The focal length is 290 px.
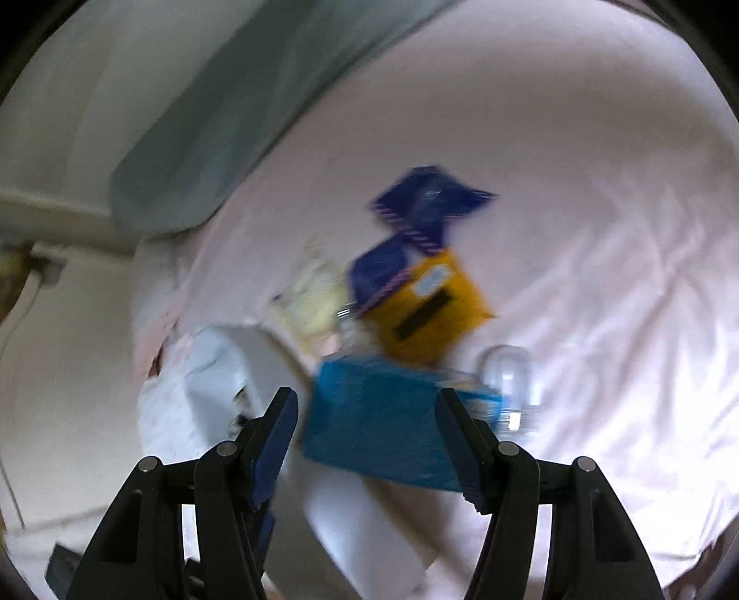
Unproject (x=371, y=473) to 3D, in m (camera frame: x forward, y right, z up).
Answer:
(0.129, 0.005, -0.078)

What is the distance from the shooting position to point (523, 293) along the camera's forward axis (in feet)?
0.570

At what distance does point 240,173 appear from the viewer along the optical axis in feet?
1.626

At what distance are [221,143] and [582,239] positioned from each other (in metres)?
0.600

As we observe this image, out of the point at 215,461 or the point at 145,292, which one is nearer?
the point at 215,461

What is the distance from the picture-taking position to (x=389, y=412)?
132 millimetres

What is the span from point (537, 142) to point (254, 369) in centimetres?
31.4

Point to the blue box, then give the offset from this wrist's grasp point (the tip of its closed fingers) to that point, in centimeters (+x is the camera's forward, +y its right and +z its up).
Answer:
(383, 429), offset (0.2, 1.0, -1.7)

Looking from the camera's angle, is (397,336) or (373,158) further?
(373,158)

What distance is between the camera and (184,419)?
0.441 m

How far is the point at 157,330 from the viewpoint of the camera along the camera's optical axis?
2.116ft

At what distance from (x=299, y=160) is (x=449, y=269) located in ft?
1.044

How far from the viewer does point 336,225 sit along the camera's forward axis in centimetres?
30.4

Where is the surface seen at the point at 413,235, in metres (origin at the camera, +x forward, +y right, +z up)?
(0.211, 0.040, 0.064)

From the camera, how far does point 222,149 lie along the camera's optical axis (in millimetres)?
449

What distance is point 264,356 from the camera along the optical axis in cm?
25.9

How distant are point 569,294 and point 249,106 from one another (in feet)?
1.850

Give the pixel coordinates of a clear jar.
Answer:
(505, 374)

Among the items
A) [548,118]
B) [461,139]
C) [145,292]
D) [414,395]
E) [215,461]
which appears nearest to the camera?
[215,461]

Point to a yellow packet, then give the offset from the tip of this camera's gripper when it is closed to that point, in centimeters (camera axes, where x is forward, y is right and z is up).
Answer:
[425, 304], offset (8.2, 4.8, 4.8)
